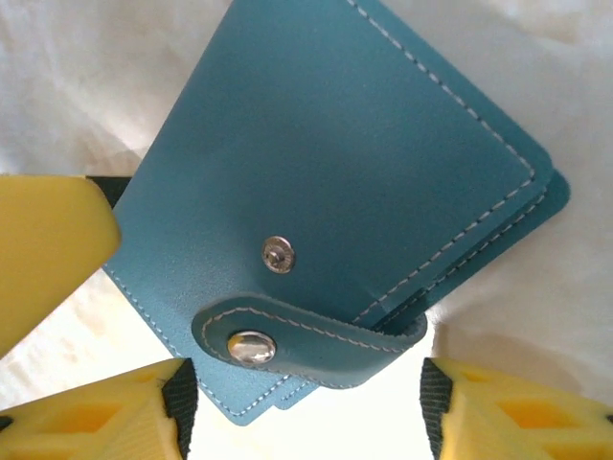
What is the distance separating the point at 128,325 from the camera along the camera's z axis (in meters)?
0.158

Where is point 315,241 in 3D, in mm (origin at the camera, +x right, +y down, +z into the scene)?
(2, 2, 84)

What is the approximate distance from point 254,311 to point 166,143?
5.4cm

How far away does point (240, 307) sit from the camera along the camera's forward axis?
0.237 feet

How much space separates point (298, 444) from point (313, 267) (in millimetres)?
80

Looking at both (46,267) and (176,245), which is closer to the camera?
(46,267)

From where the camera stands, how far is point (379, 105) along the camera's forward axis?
7.1 centimetres

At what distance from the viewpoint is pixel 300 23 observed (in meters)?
0.073

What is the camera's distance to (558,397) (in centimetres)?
6.9

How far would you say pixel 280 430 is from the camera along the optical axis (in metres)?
0.133

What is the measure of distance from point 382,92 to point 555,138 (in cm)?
3.6

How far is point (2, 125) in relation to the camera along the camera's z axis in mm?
159

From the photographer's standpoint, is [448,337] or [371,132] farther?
[448,337]

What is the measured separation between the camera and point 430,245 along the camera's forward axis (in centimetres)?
7.4

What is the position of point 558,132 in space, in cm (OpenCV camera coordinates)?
(4.9, -2.0, 7.3)

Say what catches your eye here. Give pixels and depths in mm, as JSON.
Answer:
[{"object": "bare stud", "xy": [280, 254], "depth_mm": 89}]

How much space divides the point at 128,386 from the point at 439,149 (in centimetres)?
7.5

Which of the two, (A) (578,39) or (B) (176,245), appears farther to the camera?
(B) (176,245)
